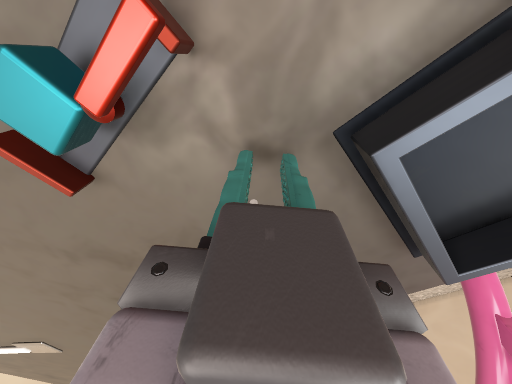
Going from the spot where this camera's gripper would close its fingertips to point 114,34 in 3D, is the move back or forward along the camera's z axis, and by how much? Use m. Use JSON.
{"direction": "back", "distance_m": 0.097}

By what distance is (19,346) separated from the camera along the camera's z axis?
1.804ft

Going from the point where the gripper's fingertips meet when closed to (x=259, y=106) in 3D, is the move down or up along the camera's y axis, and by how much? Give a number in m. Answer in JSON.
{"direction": "up", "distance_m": 0.042}

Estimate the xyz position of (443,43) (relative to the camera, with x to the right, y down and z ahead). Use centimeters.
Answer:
(12.4, -9.8, 12.7)

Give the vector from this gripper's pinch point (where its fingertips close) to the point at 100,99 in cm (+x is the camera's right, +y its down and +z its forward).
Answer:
(-7.6, -1.3, -8.4)

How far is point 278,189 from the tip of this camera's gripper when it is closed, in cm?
4.4

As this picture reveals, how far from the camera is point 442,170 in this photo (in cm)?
17.8

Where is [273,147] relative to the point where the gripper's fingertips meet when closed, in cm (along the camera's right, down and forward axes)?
(0.6, -1.4, 0.8)

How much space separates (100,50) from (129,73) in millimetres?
10

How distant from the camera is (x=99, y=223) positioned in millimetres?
244

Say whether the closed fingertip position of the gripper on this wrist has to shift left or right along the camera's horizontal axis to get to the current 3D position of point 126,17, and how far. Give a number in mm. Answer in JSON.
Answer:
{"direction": "left", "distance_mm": 54}

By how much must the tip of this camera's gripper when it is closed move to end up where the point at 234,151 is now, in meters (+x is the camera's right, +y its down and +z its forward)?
(-0.029, -0.011, 0.012)

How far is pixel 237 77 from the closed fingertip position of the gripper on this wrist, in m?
0.067

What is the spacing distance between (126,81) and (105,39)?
0.047ft

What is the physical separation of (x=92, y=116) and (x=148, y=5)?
0.188ft

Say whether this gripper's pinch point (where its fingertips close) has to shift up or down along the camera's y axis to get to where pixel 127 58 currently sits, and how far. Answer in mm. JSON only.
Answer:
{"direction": "up", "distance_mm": 24}

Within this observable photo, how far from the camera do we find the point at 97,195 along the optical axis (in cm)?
21.7

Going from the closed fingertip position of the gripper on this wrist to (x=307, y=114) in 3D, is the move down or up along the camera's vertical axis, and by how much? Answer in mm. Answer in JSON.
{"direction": "up", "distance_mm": 36}

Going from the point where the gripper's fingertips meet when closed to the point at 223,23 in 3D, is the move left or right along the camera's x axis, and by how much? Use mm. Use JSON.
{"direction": "left", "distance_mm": 31}

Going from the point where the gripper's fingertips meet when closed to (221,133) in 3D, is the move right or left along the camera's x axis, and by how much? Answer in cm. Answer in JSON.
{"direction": "left", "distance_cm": 4.0}
